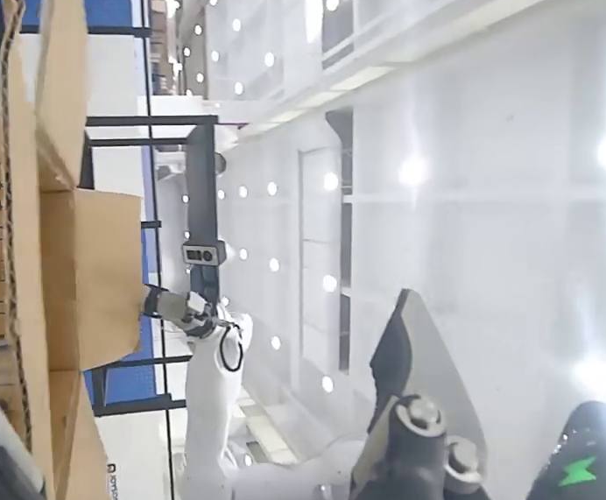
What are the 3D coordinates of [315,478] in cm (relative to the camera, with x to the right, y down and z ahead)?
(2.8, 42.2, 77.5)

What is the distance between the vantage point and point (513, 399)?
4.300 metres

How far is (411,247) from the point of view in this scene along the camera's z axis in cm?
508.8

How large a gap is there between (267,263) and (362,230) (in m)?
1.784

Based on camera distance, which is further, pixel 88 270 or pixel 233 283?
pixel 233 283

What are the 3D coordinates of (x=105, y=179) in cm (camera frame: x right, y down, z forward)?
(-140.2, -52.8, 283.9)

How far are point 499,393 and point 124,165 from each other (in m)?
3.988

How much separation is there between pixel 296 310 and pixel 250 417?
180.2 cm

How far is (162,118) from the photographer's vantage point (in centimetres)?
102.5

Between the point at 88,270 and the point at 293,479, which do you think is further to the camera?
the point at 293,479

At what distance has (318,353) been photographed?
615.6 centimetres

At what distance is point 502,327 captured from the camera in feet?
14.403

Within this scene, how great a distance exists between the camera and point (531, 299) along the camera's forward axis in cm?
421.0

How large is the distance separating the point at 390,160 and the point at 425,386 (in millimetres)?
5355

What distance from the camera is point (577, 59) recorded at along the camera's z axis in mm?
3956

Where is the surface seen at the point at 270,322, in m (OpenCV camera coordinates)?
(-0.514, 1.169, 6.822)

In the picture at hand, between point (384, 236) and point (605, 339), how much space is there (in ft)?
7.472

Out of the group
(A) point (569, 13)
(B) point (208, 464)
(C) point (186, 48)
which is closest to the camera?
(B) point (208, 464)

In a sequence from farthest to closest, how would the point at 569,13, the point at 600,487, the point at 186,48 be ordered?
1. the point at 186,48
2. the point at 569,13
3. the point at 600,487

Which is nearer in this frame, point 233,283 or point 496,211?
point 496,211

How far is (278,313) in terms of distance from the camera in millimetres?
6661

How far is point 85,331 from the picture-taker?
0.472 m

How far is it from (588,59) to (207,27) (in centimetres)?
415.2
